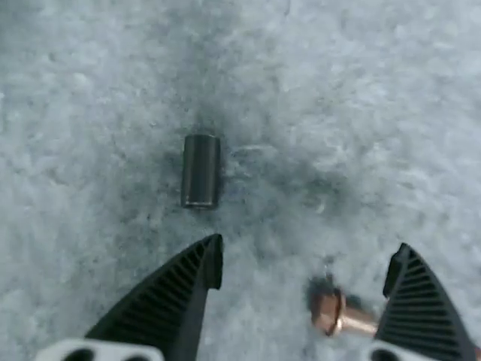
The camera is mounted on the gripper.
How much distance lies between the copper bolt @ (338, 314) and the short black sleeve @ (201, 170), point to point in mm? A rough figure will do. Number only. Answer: 85
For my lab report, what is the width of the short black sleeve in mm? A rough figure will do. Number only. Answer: 18
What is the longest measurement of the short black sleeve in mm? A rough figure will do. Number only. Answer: 35
